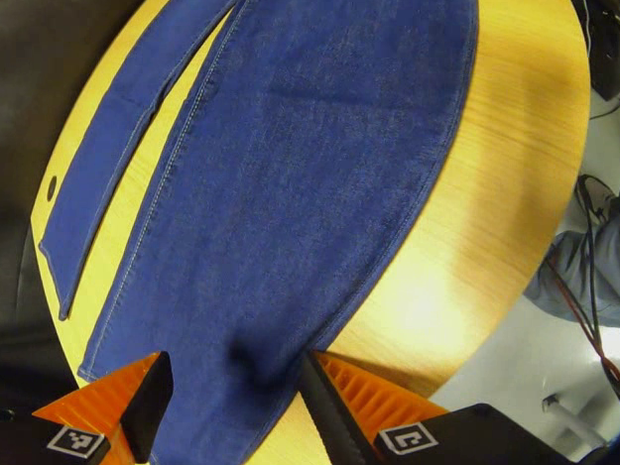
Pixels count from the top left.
the spot at <341, 104> vs the spot at <454, 283> farther - The spot at <341, 104>
the spot at <298, 437> camera distance - 14.8 cm
the spot at <201, 174> or the spot at <442, 34> farther away - The spot at <201, 174>
depth to the spot at <186, 318> - 20.1 cm
